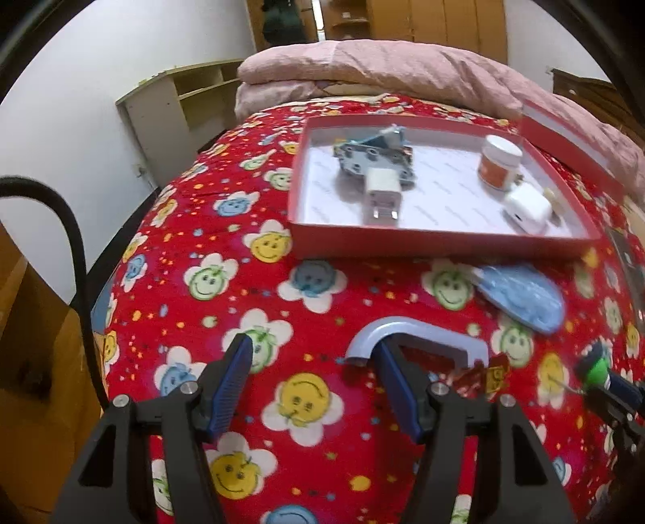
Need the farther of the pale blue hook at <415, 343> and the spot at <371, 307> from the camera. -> Between the pale blue hook at <415, 343> and the spot at <371, 307>, the more distant from the lens is the spot at <371, 307>.
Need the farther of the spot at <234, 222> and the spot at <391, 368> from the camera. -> Between the spot at <234, 222> and the spot at <391, 368>, the more distant from the lens is the spot at <234, 222>.
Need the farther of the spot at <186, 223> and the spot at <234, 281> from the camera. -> Between the spot at <186, 223> and the spot at <234, 281>, the more distant from the lens is the spot at <186, 223>.
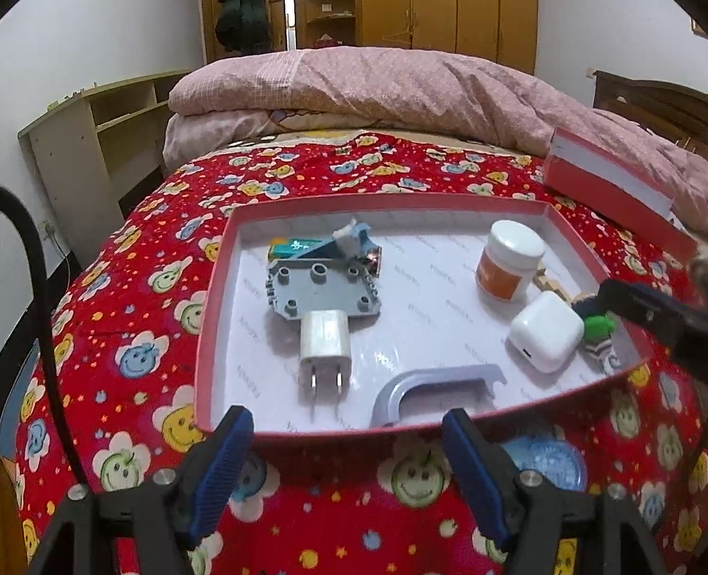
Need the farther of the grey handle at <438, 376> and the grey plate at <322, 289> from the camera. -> Between the grey handle at <438, 376> and the grey plate at <322, 289>, the more distant from the lens is the grey plate.
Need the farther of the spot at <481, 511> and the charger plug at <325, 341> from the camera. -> Between the spot at <481, 511> and the charger plug at <325, 341>, the more distant from the lens is the charger plug at <325, 341>.
